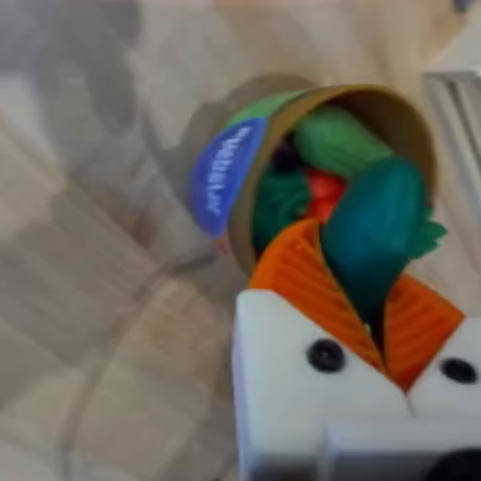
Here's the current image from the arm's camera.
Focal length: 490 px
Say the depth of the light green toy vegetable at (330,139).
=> 27.6 cm
